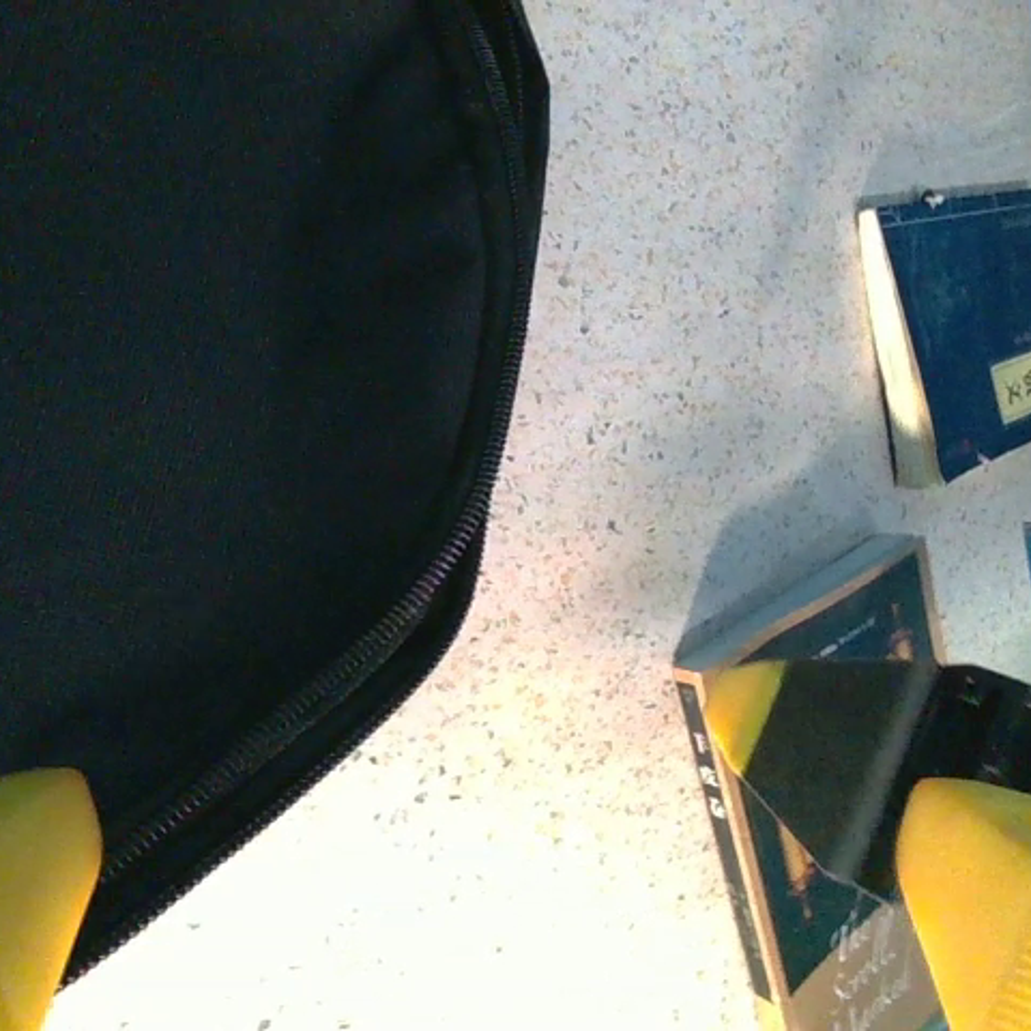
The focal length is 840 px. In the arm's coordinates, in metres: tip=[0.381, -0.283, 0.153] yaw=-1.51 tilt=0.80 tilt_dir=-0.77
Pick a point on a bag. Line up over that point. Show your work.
Bag: pixel (166, 278)
Where the gripper would land: (168, 673)
Error right in the picture ≈ -0.002 m
Error up in the picture ≈ 0.094 m
Picture right, in the arm's axes = (cos(yaw), sin(yaw)) = (cos(-1.51), sin(-1.51)) = (0.061, -0.998)
Picture up, in the arm's axes = (-sin(yaw), cos(yaw)) = (0.998, 0.061)
Move = error right × picture right + error up × picture up = -0.002 × (0.061, -0.998) + 0.094 × (0.998, 0.061) = (0.094, 0.008) m
Target = tip + move = (0.381, -0.283) + (0.094, 0.008) = (0.475, -0.275) m
Distance to move = √(0.094² + 0.008²) = 0.094 m
Lined up before the move (within 0.02 m)? 0.094 ≥ 0.02, so no
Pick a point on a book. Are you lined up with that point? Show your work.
Book: pixel (986, 359)
Where the gripper would land: (168, 673)
Error right in the picture ≈ 0.391 m
Error up in the picture ≈ 0.123 m
Picture right, in the arm's axes = (cos(yaw), sin(yaw)) = (cos(-1.51), sin(-1.51)) = (0.061, -0.998)
Picture up, in the arm's axes = (-sin(yaw), cos(yaw)) = (0.998, 0.061)
Move = error right × picture right + error up × picture up = 0.391 × (0.061, -0.998) + 0.123 × (0.998, 0.061) = (0.147, -0.383) m
Target = tip + move = (0.381, -0.283) + (0.147, -0.383) = (0.528, -0.666) m
Distance to move = √(0.147² + (-0.383)²) = 0.410 m
Lined up (within 0.02 m)? 0.410 ≥ 0.02, so no
